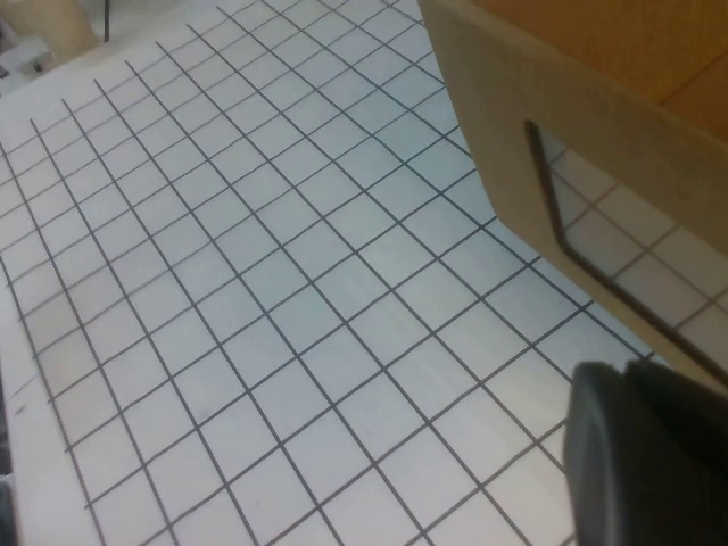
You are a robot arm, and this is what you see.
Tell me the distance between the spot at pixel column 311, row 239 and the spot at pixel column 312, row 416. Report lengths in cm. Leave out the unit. 15
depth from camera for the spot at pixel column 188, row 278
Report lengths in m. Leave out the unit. 0.55
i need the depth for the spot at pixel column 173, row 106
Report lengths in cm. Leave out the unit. 70
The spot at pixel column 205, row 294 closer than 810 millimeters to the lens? Yes
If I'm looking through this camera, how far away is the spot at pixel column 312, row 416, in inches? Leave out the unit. 17
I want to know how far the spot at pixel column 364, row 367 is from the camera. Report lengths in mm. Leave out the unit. 449
